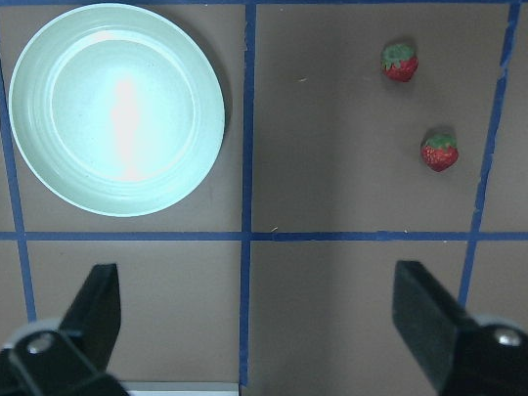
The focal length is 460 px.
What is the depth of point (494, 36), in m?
0.42
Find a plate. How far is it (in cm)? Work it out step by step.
Location: (115, 105)
Edges: (38, 32), (194, 188)
Size in the image = sqrt((194 - 38)**2 + (188 - 32)**2) = 221 px
Physical size ~ 19.8 cm
Distance from the camera = focal length * physical size / size in the image = 460 * 19.8 / 221 = 41.2 cm
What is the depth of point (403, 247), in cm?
48.7
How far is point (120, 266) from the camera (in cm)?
49.6
